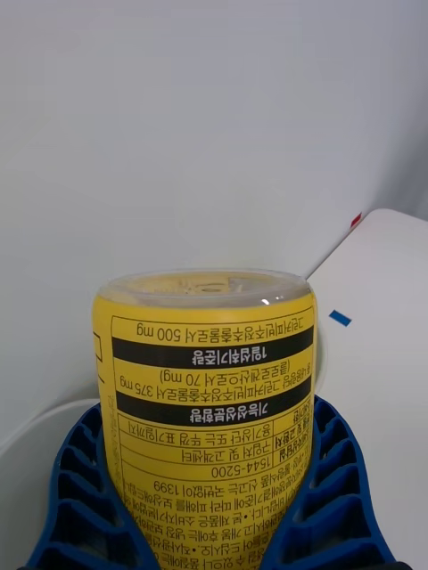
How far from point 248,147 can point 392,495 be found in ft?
1.568

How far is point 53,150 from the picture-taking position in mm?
261

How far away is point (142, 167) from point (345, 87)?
0.352 metres

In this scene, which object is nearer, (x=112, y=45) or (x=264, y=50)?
(x=112, y=45)

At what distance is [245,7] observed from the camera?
0.319 metres

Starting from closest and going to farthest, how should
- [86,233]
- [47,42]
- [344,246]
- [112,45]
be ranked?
[47,42] → [112,45] → [86,233] → [344,246]

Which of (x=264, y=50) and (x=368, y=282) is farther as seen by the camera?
(x=368, y=282)

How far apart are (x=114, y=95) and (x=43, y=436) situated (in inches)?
13.38

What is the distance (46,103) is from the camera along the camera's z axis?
0.242 meters

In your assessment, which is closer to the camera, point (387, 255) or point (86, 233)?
point (86, 233)

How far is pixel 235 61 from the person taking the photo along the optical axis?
340 mm

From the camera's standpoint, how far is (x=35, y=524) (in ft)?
1.280

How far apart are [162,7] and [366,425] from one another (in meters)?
0.554

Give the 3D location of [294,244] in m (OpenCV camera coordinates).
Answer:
(0.139, -0.072, 0.598)

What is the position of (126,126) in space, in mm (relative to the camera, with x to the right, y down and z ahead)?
(-73, -135, 292)

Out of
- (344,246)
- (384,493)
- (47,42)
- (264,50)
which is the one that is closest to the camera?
(47,42)

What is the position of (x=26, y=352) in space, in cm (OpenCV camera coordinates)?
(-17.3, 6.1, 32.3)

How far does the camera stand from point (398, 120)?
2.188 feet

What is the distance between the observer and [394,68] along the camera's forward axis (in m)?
0.568

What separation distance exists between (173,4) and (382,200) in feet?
2.232

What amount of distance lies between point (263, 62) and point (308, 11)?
0.082 m

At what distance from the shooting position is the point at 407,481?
0.457 metres

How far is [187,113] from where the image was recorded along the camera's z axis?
0.329 m
